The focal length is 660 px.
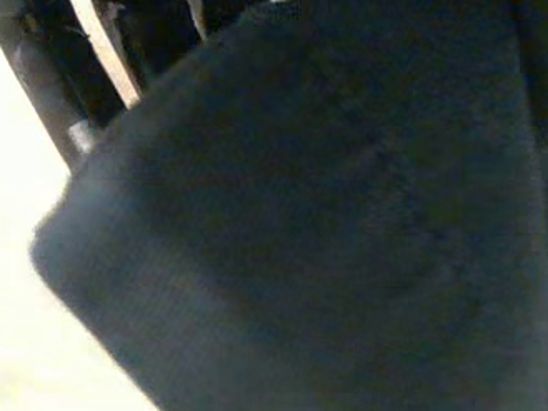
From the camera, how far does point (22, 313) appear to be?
0.648 metres

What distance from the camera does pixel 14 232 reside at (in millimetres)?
655

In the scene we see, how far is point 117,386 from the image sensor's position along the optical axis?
0.660 meters

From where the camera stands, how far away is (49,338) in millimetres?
651

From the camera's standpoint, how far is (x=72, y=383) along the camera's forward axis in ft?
2.136

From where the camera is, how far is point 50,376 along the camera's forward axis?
64.8 cm

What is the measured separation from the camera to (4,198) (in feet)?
2.150

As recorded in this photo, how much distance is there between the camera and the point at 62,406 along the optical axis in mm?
647
